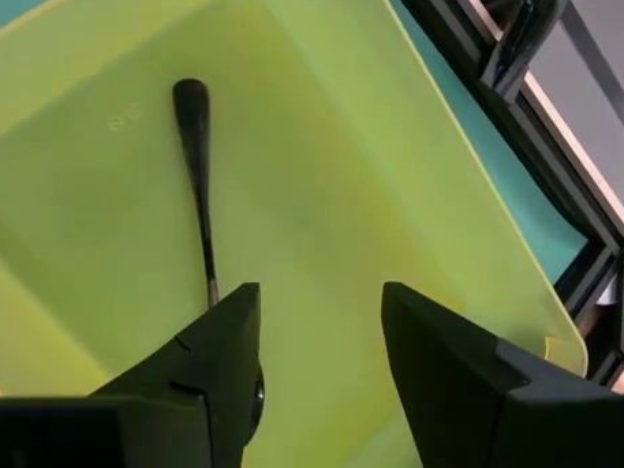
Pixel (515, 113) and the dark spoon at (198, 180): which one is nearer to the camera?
The dark spoon at (198, 180), by the look of it.
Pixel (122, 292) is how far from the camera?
It's about 198 millimetres away.
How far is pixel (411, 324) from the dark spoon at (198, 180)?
Best guess: 144 millimetres.
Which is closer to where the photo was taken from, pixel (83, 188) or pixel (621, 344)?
It looks like pixel (83, 188) is nearer.
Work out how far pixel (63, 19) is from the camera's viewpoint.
I'd say 135 millimetres.
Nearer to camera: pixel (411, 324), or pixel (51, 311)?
Pixel (411, 324) sits closer.
